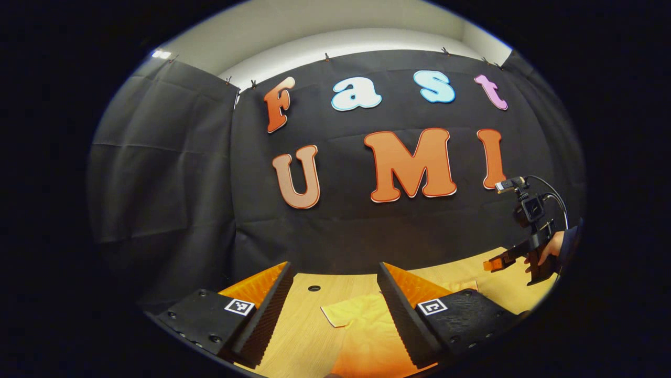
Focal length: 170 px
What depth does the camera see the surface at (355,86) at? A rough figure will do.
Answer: About 0.71 meters.
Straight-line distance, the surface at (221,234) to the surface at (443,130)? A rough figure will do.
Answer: About 1.30 meters.
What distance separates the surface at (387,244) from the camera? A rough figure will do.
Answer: About 0.71 meters.
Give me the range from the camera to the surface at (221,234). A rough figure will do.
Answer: About 0.77 meters.
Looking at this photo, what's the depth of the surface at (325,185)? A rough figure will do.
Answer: About 0.76 meters.
